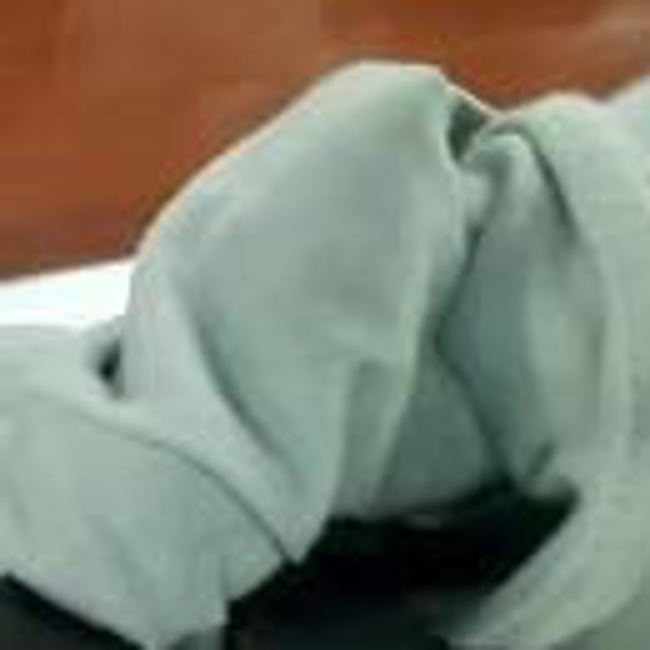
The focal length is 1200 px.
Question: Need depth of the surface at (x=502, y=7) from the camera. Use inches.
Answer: It's 57.5 in away.

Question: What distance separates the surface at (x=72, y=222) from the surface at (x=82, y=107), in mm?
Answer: Roughly 160 mm in a straight line.

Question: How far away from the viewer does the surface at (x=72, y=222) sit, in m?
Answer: I'd say 0.972 m.

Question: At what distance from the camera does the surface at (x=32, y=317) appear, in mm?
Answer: 883 mm or so.

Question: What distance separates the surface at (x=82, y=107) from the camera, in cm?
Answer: It's roughly 108.3 cm from the lens.

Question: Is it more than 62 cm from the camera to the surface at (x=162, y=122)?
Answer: yes

